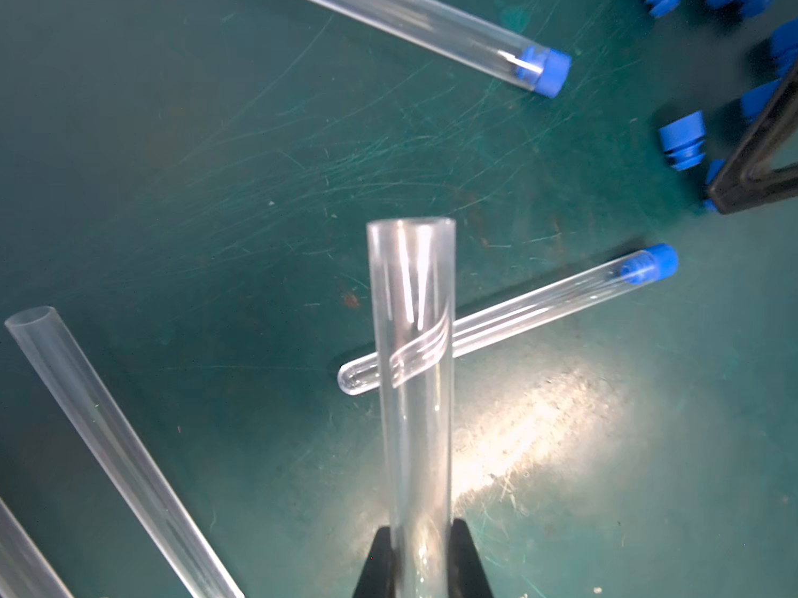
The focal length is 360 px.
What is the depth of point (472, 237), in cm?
16.5
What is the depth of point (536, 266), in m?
0.169
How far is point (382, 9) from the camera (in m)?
0.154
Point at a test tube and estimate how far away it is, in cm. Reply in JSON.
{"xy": [533, 309], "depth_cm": 17.0}
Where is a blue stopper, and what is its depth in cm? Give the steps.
Location: (650, 265)
Edge pixels: (621, 274), (677, 256)
Apparent size = sqrt((677 - 621)^2 + (274 - 256)^2) = 59 px
Real size ≈ 2.8 cm
Distance from the camera = focal length * real size / apparent size = 360 * 2.8 / 59 = 17.1 cm
